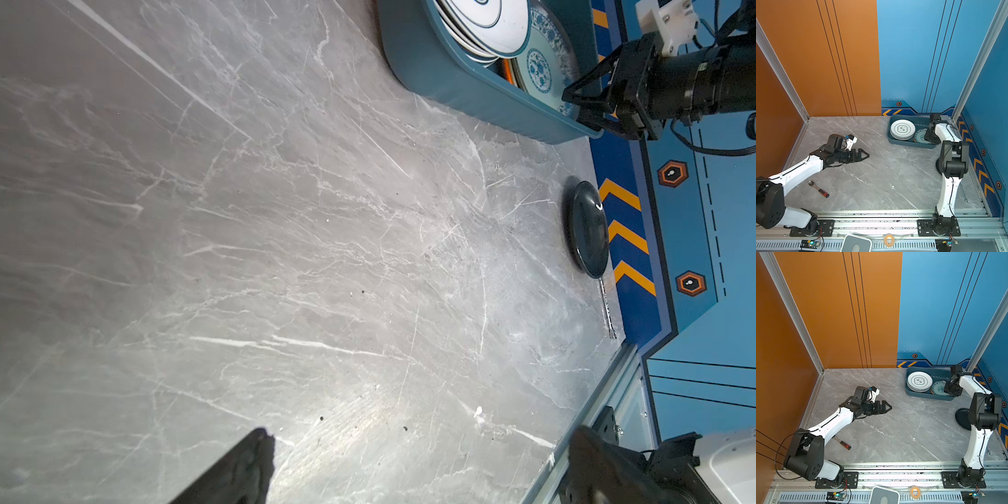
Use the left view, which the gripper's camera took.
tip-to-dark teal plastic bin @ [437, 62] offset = right 1.5 cm, up 11.5 cm and forward 21.5 cm
